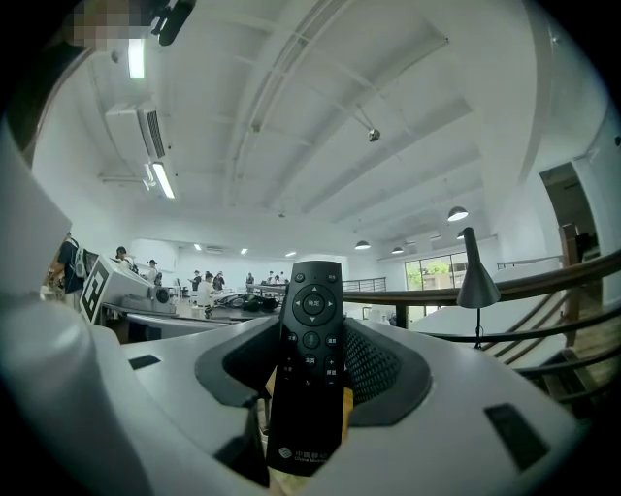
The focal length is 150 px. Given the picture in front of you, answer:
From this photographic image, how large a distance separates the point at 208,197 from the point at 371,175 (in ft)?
15.039

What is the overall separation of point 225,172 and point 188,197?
168.6cm

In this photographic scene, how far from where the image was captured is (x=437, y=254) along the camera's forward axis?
17.055ft

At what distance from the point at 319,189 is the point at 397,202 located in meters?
2.727

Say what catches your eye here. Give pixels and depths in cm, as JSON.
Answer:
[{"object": "remote", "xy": [312, 338], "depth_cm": 9.6}]

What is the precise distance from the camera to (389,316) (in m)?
6.499

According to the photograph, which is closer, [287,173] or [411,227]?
[287,173]

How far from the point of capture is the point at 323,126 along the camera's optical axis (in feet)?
7.341

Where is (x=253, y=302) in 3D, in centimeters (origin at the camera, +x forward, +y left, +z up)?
(169.3, 71.2, -67.0)

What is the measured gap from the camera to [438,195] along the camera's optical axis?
374.5 centimetres

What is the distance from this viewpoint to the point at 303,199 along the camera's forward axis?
4639mm

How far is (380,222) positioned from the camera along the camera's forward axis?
5.572 metres

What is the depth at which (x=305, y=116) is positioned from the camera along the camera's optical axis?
6.630 feet

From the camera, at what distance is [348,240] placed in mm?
6001

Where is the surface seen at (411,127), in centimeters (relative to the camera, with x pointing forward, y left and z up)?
(205.2, -196.9, 238.5)

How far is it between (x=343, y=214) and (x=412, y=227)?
3.208 m

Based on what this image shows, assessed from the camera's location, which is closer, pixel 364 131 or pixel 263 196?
pixel 364 131

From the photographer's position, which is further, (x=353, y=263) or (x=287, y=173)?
(x=353, y=263)
